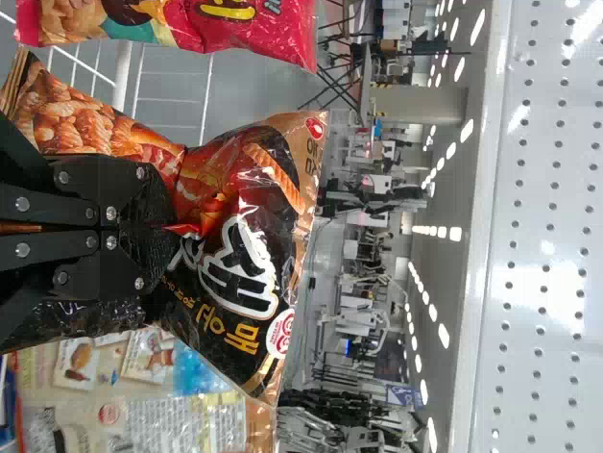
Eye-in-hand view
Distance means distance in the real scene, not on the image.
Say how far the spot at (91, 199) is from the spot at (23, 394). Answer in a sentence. Measured point to point, the spot at (91, 199) and the spot at (23, 394) are 258 mm apart.
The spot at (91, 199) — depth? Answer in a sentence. From the viewpoint of this photo, the spot at (91, 199) is 124 mm away.
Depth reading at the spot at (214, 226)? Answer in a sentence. The distance from the camera to the spot at (214, 226) is 170 mm.
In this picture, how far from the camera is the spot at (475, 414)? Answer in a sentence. From where the picture was taken, the spot at (475, 414) is about 290 mm away.
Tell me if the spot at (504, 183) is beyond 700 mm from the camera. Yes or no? no
